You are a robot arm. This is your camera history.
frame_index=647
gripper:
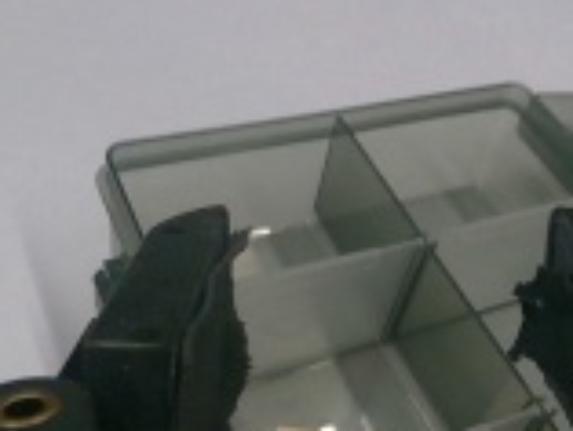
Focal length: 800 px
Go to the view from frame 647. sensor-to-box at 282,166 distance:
219 millimetres
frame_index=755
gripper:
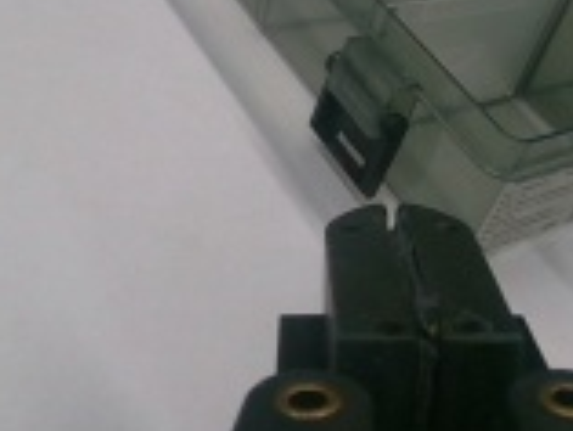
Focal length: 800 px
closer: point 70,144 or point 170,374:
point 170,374
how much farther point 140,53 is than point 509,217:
42 millimetres
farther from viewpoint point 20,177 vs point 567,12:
point 567,12
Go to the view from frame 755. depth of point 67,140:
194 millimetres
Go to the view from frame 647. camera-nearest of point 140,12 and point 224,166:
point 224,166
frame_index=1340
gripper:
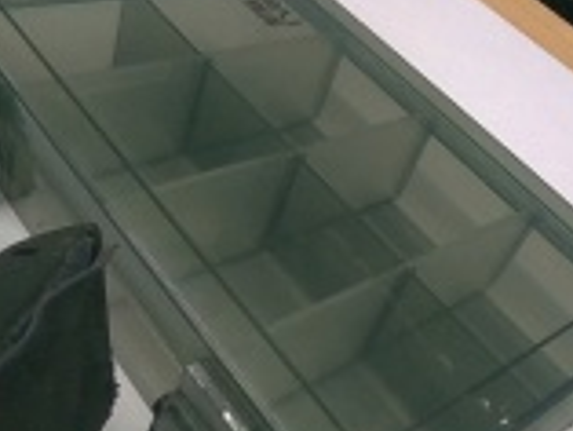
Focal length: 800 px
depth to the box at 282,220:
245 millimetres
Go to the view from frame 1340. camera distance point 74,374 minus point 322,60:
-207 millimetres
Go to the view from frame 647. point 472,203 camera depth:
259 millimetres
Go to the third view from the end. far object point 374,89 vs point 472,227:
point 374,89
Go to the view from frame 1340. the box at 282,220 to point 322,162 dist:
22 millimetres
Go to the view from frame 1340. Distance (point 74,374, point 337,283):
155 millimetres
